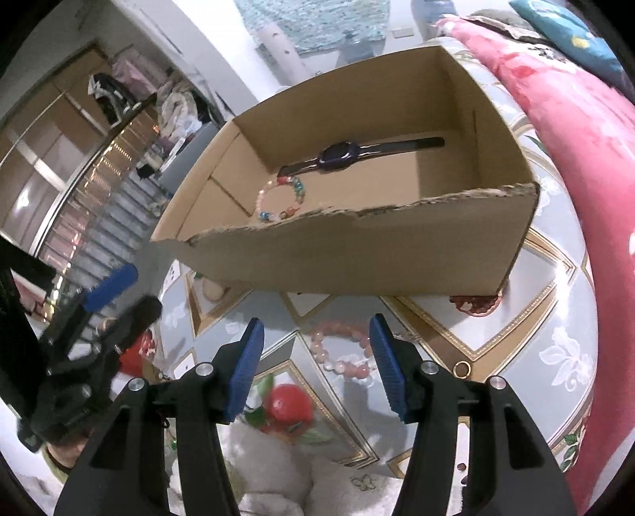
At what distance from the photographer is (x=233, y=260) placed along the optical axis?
0.188 m

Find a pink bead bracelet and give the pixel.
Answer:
(341,351)

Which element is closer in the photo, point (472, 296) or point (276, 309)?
point (472, 296)

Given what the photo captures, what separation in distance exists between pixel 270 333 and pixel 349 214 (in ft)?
0.547

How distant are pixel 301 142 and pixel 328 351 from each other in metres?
0.274

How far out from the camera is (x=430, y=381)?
0.064m

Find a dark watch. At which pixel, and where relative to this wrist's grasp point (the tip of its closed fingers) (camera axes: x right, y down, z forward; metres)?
(341, 153), offset (0.033, -0.173, 0.155)

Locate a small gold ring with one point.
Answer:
(461, 369)

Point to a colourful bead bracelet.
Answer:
(284, 197)

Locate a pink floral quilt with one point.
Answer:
(587, 167)

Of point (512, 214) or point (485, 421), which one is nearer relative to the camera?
point (485, 421)

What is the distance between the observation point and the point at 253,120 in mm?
300

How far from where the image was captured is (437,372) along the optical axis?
6.8 cm

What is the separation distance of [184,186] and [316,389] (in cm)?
26.1

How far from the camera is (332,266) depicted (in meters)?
0.150

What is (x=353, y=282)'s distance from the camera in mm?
172

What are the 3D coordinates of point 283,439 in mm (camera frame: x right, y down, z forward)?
(-27, 150, 166)

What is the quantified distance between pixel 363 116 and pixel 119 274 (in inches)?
12.11

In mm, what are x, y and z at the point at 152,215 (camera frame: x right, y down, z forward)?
(-1765, -503, 2182)

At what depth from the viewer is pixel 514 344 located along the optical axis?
12.0 centimetres

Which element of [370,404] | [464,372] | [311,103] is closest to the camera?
[464,372]

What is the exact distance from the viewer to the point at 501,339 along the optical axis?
0.418 ft

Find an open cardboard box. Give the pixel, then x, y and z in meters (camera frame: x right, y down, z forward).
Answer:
(357, 254), at (0.023, -0.004, 0.128)
